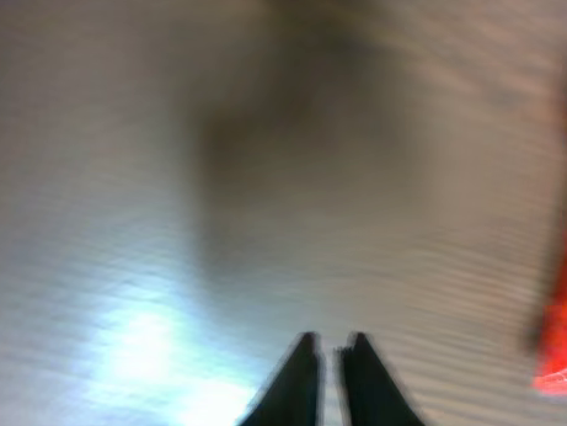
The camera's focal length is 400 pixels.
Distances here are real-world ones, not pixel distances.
distance point (121, 144) to point (260, 42): 0.07m
distance point (300, 203) to point (188, 325): 0.07m
distance point (151, 209) to point (337, 84): 0.10m
point (151, 209) depth: 0.17m
